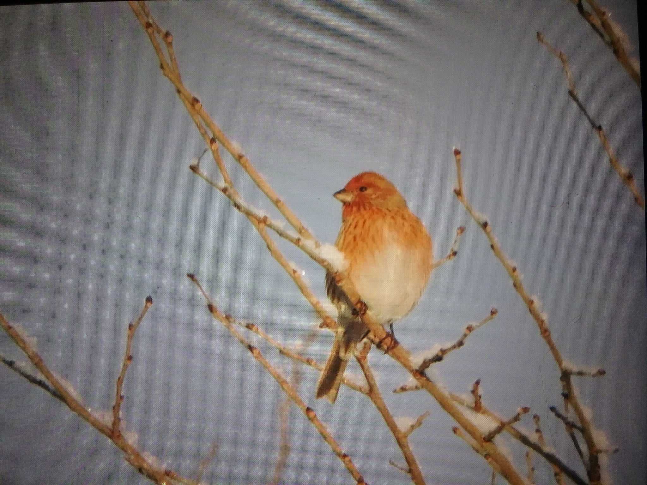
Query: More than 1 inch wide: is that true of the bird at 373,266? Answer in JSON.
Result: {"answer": true}
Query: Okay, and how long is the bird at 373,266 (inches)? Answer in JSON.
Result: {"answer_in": 5.4}
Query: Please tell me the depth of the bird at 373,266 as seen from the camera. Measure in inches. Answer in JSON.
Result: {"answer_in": 13.4}
